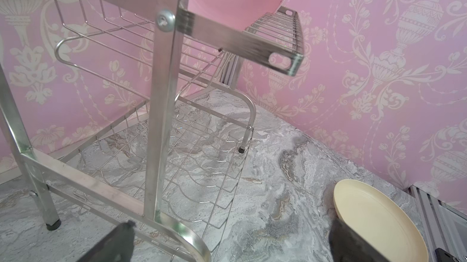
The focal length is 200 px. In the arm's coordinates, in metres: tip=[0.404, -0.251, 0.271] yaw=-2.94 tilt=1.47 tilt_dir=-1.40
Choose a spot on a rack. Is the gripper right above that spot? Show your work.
Rack: pixel (163, 96)
Where the gripper would land: below the image
Gap right in the image ≈ -0.049 m
Gap up in the image ≈ 0.063 m
Image right, in the arm's axes = (cos(yaw), sin(yaw)) = (cos(-2.94), sin(-2.94)) = (-0.980, -0.200)
Image up, in the arm's axes = (-sin(yaw), cos(yaw)) = (0.200, -0.980)
Move = gap right × image right + gap up × image up = -0.049 × (-0.980, -0.200) + 0.063 × (0.200, -0.980) = (0.061, -0.052) m
Target = tip + move = (0.404, -0.251) + (0.061, -0.052) = (0.465, -0.303) m
Length of the move = √(0.061² + (-0.052)²) = 0.080 m
Lined up (within 0.02 m)? 0.080 ≥ 0.02, so no
